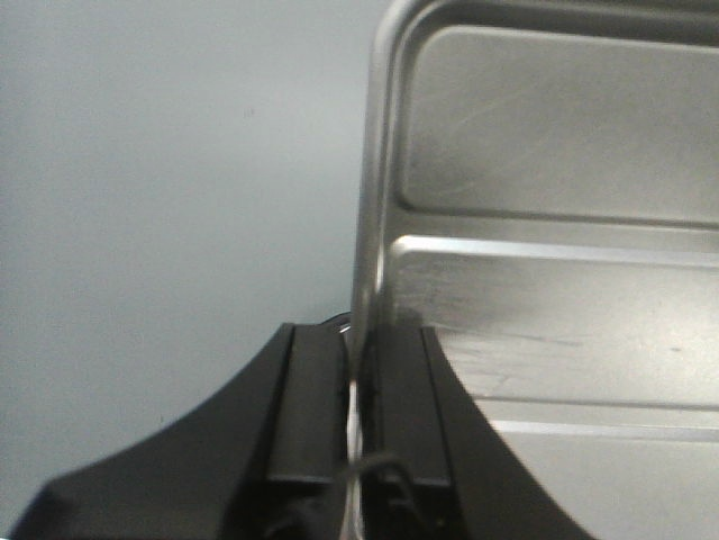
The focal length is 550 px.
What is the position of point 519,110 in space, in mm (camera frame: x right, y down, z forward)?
(38, -29, 124)

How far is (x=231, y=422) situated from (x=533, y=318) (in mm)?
86

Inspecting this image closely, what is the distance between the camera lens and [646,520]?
0.151 m

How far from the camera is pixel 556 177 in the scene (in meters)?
0.128

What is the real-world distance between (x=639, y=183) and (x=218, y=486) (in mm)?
113

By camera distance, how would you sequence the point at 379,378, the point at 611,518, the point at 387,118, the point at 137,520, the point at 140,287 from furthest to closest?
1. the point at 140,287
2. the point at 611,518
3. the point at 387,118
4. the point at 379,378
5. the point at 137,520

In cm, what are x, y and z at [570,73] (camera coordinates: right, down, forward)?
(4.8, -3.7, 12.3)

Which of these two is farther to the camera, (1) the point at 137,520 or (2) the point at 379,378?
(2) the point at 379,378

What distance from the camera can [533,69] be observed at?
0.122m

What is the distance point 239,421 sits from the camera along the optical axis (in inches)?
3.03

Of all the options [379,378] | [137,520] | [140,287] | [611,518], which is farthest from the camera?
[140,287]

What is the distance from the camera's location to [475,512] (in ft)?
0.204

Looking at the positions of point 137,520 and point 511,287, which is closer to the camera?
point 137,520

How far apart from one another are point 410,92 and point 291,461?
0.080m

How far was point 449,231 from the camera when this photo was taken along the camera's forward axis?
129 mm

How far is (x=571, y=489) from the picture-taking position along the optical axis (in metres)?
0.148

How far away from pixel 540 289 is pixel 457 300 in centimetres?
2.0

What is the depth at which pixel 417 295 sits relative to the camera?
0.431 ft

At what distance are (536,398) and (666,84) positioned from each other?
80 mm

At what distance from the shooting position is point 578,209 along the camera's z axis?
131 millimetres

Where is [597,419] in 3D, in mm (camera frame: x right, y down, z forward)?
(64, 45, 146)

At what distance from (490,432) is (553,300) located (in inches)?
2.56

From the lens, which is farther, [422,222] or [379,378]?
[422,222]
